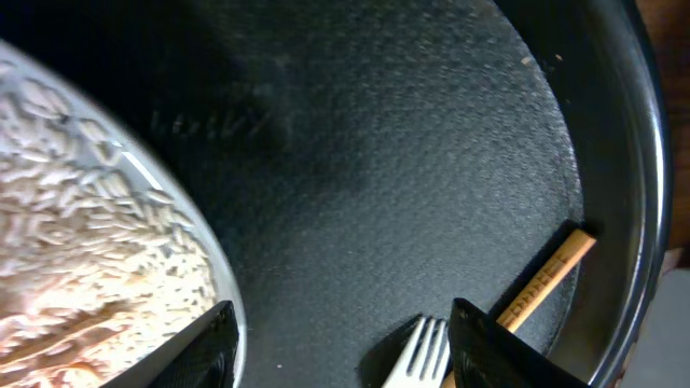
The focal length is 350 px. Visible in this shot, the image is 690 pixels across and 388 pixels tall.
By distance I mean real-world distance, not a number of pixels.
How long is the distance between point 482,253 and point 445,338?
42 millimetres

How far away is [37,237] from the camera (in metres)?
0.090

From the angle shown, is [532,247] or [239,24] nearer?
[239,24]

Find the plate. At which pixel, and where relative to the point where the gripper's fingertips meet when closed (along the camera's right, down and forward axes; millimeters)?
[192, 225], offset (-45, -24, 10)

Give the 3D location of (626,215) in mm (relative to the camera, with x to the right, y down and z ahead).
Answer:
(99, 7, 121)

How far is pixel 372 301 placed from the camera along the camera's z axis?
0.137 meters

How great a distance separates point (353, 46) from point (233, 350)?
8.7 centimetres

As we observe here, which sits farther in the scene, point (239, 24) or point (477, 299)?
point (477, 299)

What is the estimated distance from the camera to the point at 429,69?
10.1 cm

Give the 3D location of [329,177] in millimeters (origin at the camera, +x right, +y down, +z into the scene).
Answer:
(-5, -6, 111)

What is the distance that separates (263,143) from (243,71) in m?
0.021

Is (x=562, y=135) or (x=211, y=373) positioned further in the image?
(x=562, y=135)

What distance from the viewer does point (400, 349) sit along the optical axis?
0.497 ft

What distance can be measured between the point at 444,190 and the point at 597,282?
0.273ft

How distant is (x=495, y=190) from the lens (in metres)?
0.123

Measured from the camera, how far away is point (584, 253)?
0.465 feet

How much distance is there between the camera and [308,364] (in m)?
0.147

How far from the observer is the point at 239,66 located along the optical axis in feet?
0.303

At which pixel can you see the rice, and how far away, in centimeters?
(65, 248), 9.4 centimeters
